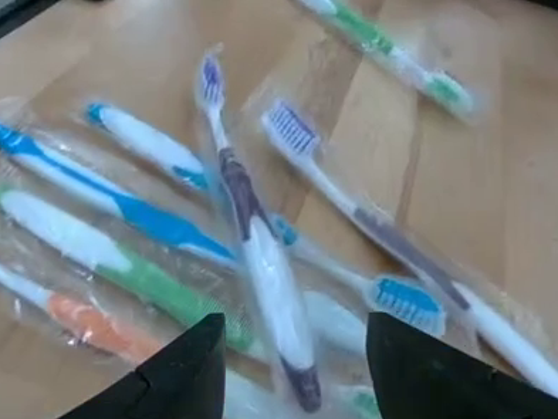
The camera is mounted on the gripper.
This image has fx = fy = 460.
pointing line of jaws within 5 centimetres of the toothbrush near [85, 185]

No.

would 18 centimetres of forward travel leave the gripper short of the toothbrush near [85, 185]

No.

